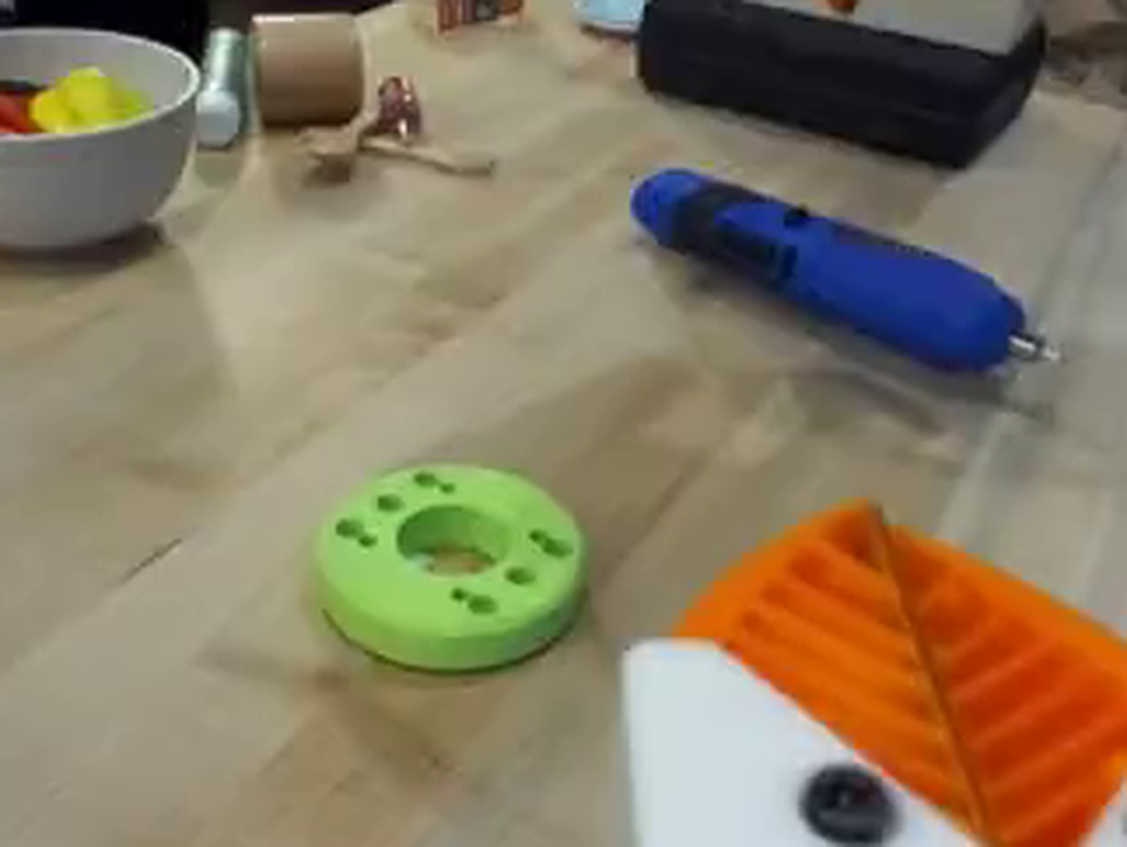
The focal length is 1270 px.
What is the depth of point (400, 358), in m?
0.555
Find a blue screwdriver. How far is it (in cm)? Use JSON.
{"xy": [831, 267], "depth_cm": 58.1}
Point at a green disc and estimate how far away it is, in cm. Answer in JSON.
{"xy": [453, 565], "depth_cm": 43.6}
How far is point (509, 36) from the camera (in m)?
0.935
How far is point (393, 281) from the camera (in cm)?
61.3
